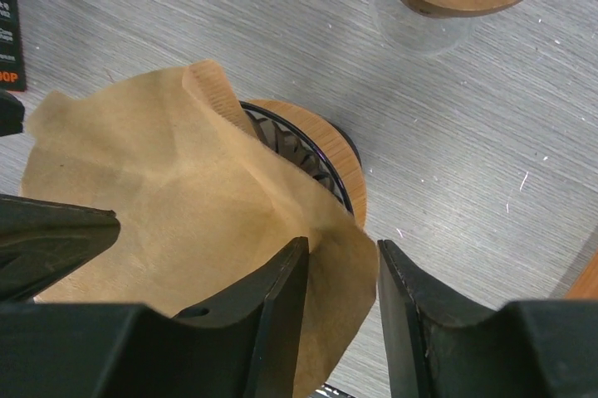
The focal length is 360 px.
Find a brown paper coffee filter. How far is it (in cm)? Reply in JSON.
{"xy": [148, 151], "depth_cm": 12.2}
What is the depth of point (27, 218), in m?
0.077
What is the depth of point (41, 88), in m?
0.316
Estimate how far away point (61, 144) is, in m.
0.113
